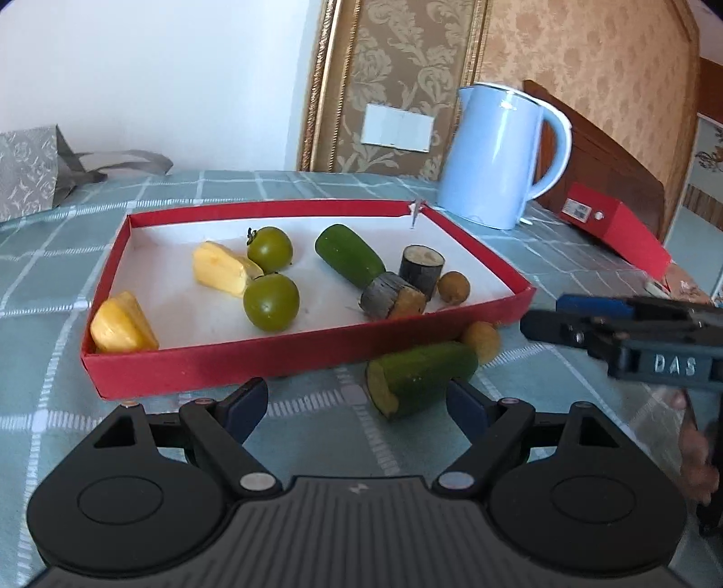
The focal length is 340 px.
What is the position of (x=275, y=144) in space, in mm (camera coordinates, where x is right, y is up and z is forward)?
(-183, 350, 679)

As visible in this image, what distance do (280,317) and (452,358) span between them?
100 mm

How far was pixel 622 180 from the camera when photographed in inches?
44.14

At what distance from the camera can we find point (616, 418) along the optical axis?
18.9 centimetres

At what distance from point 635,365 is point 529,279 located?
0.905 feet

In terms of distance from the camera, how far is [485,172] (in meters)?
0.477

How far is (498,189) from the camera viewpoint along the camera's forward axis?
1.583 ft

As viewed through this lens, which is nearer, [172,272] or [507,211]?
[172,272]

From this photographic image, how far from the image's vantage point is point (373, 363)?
166 millimetres

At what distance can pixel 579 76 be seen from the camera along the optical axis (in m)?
0.824

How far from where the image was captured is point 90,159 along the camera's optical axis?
1.300ft

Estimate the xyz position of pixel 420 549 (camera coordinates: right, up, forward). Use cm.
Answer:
(1.0, -3.8, 4.1)

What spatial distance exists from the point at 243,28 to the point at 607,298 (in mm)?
760

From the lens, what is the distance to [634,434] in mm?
176

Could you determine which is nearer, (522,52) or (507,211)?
(507,211)

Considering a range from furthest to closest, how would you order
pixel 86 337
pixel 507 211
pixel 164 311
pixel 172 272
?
pixel 507 211 → pixel 172 272 → pixel 164 311 → pixel 86 337

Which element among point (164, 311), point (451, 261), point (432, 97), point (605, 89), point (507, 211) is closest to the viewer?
point (164, 311)

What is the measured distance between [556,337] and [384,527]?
148mm

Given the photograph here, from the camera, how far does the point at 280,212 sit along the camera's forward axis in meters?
0.319

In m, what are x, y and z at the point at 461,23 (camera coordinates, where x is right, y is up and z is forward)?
(0.244, 0.658, 0.569)

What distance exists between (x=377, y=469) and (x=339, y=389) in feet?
0.172

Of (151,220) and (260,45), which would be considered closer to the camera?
(151,220)

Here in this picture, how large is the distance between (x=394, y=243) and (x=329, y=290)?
0.401 feet
